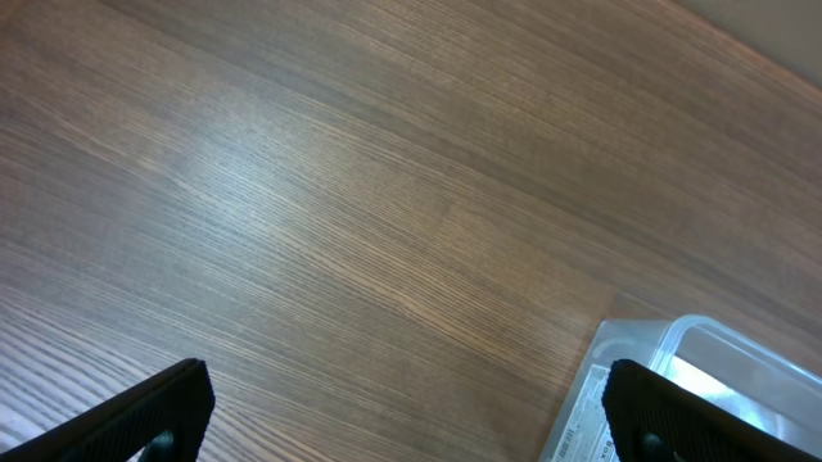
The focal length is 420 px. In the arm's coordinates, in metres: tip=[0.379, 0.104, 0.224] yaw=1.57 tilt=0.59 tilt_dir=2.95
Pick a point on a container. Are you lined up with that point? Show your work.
Container: pixel (691, 350)
Going straight down, the gripper lands at: (372, 312)
Error right in the image ≈ 0.278 m
Error up in the image ≈ -0.034 m
Image right, in the arm's axes = (cos(yaw), sin(yaw)) = (cos(1.57), sin(1.57)) = (0.001, 1.000)
Image up, in the arm's axes = (-sin(yaw), cos(yaw)) = (-1.000, 0.001)
Move = error right × image right + error up × image up = 0.278 × (0.001, 1.000) + (-0.034) × (-1.000, 0.001) = (0.034, 0.278) m
Target = tip + move = (0.379, 0.104) + (0.034, 0.278) = (0.413, 0.382) m
Length of the move = √(0.034² + 0.278²) = 0.280 m
Lined up (within 0.02 m)? 0.280 ≥ 0.02, so no
